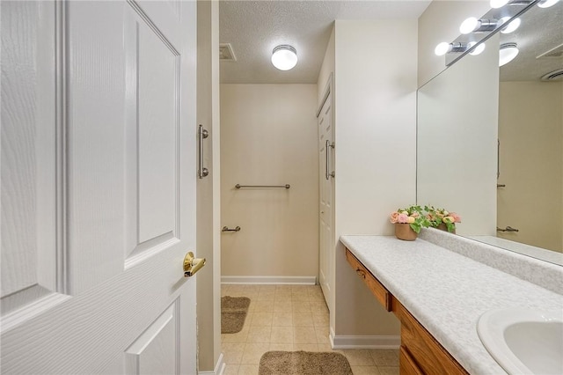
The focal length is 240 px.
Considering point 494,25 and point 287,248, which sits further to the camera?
point 287,248

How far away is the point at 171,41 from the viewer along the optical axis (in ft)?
2.06

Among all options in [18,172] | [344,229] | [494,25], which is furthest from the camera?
[344,229]

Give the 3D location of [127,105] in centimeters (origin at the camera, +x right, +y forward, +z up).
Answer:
(-29, 46, 16)

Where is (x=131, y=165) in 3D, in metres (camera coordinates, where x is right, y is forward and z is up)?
(-0.30, 0.47, 0.04)

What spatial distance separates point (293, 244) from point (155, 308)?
2302 millimetres

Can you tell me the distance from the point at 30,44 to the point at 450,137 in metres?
1.72

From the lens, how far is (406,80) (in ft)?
5.55

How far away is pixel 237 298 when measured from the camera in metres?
2.38

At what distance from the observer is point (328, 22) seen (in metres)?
1.71

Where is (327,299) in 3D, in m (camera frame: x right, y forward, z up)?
(0.42, 2.18, -1.03)

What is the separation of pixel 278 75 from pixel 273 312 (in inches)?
92.7

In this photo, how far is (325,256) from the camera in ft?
7.64

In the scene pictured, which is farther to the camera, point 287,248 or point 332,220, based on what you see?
point 287,248

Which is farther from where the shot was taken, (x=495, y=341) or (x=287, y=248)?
(x=287, y=248)

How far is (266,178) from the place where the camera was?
9.09ft

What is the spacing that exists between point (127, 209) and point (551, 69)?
1.42 meters

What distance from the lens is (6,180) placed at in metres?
0.26

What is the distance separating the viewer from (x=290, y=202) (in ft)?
9.09

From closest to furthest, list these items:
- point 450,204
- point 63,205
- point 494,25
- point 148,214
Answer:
point 63,205 < point 148,214 < point 494,25 < point 450,204

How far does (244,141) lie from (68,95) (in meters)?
2.46

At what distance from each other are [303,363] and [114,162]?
1650 mm

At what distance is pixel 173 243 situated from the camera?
63 cm
